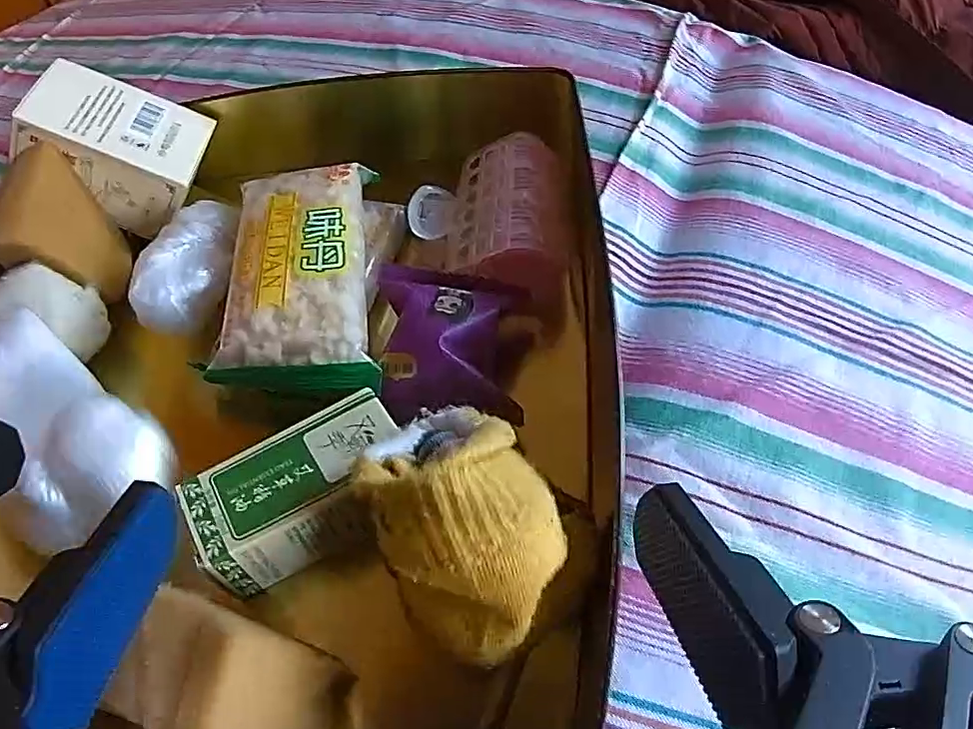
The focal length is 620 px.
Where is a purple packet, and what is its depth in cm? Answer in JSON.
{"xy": [446, 334], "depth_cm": 19.7}
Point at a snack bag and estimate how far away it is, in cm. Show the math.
Pixel: (297, 285)
Edge pixels: (231, 274), (367, 274)
Size in the image = 367 - 231 = 136 px
Real size ≈ 5.0 cm
Depth = focal length * real size / size in the image = 620 * 5.0 / 136 = 22.8 cm
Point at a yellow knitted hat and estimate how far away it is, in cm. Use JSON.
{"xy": [467, 542], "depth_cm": 12.0}
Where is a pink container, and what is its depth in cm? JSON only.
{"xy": [505, 205], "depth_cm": 22.3}
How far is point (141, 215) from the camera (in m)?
0.28
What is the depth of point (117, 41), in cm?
51.2
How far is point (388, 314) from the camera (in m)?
0.21
